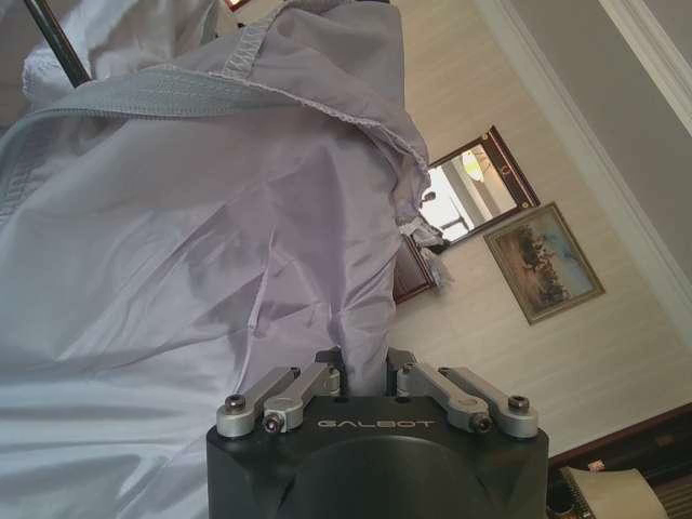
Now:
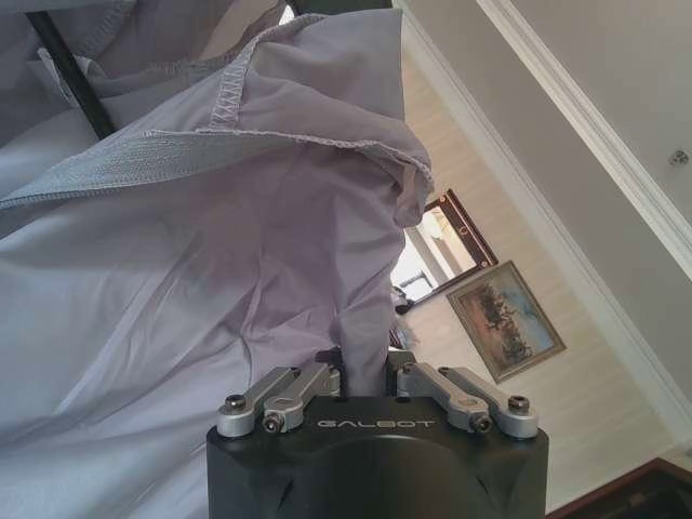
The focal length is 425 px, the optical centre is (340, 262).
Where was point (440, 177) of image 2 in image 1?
[482, 116]
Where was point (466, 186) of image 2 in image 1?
[511, 124]
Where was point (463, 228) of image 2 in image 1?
[505, 168]
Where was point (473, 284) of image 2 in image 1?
[511, 226]
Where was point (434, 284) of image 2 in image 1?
[471, 225]
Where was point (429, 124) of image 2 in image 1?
[475, 56]
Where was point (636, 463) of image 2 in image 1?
[668, 407]
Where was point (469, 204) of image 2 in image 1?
[513, 143]
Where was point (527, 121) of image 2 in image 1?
[582, 49]
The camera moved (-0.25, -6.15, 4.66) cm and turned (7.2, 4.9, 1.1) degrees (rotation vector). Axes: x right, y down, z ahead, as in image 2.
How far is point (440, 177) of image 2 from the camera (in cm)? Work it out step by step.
In image 1: (482, 116)
Lens distortion: small
Corrected for the turn = (482, 116) rotated by (-7.2, -4.9, -1.1) degrees = (436, 174)
Shift in x = 436 − 440 = -4 px, too small to triangulate
Depth by eye ≈ 366.5 cm
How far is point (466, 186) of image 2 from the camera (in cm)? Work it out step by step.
In image 1: (511, 124)
Lens distortion: small
Corrected for the turn = (511, 124) rotated by (-7.2, -4.9, -1.1) degrees = (463, 181)
Shift in y = 181 − 186 = -5 px, too small to triangulate
Depth by eye ≈ 371.3 cm
